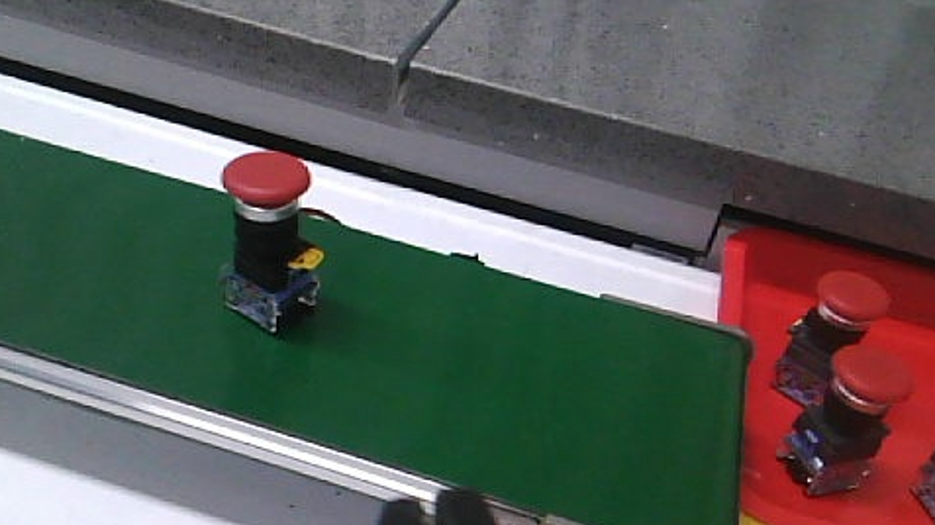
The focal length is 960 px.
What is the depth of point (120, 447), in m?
0.474
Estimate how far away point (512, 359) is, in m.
0.451
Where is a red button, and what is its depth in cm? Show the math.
Position in the image: (267, 181)
Edges: (222, 180), (308, 180)
Apparent span = 308 - 222 = 86 px
Actual span ≈ 3.6 cm
Distance from the camera = focal length · actual span / apparent span = 960 · 3.6 / 86 = 40.2 cm
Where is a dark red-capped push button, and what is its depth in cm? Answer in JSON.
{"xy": [877, 379], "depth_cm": 45.8}
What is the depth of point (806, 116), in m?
0.634
